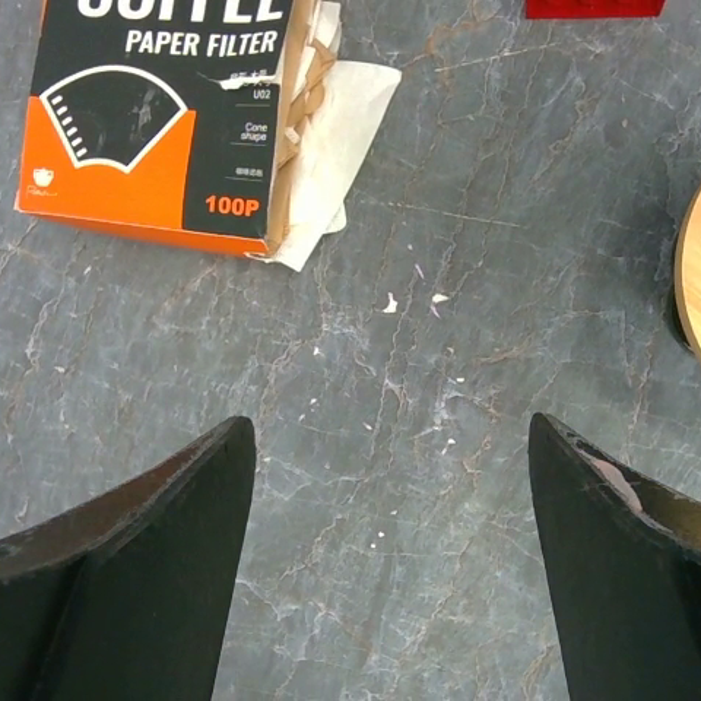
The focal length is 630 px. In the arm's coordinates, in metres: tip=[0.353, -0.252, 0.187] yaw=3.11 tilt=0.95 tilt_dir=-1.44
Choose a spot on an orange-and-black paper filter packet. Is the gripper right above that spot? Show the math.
Orange-and-black paper filter packet: pixel (156, 123)
Where the gripper would land: (470, 405)
Offset right in the image ~ -0.134 m
Offset up in the image ~ 0.132 m
Image right, in the arm's axes = (cos(yaw), sin(yaw)) = (cos(3.11), sin(3.11)) = (-1.000, 0.032)
Image up, in the arm's axes = (-sin(yaw), cos(yaw)) = (-0.032, -1.000)
Move = offset right * image right + offset up * image up = -0.134 * (-1.000, 0.032) + 0.132 * (-0.032, -1.000) = (0.130, -0.136) m
Target = tip + move = (0.353, -0.252) + (0.130, -0.136) = (0.483, -0.388) m
Distance to move = sqrt(0.130**2 + (-0.136)**2) = 0.188 m
Lined up (within 0.02 m)? 0.188 >= 0.02, so no
